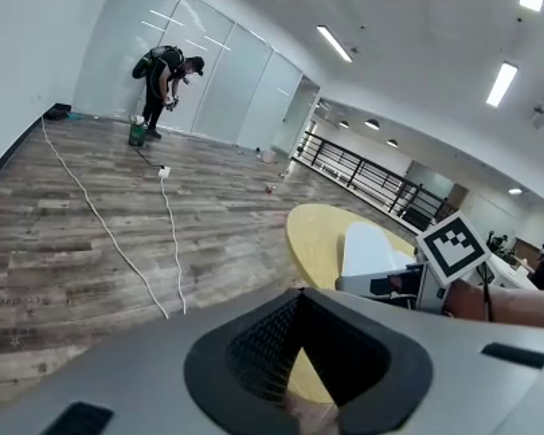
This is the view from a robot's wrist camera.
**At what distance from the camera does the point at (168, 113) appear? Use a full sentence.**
In this image, the depth of the point at (168, 113) is roughly 3.33 meters.

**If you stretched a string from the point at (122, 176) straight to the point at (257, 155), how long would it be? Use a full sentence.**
In the real scene, the point at (122, 176) and the point at (257, 155) are separated by 3.33 meters, point to point.

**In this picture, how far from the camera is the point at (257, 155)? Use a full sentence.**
From the lens, the point at (257, 155) is about 4.62 meters away.

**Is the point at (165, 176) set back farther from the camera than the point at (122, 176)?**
Yep

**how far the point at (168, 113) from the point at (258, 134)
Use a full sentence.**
The actual distance between the point at (168, 113) and the point at (258, 134) is close to 2.24 meters.

